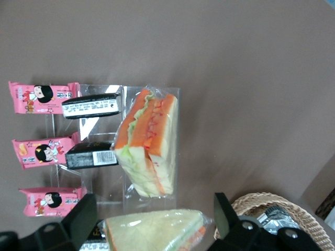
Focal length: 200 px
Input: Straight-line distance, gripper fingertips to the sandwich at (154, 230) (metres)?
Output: 0.132 metres, roughly.
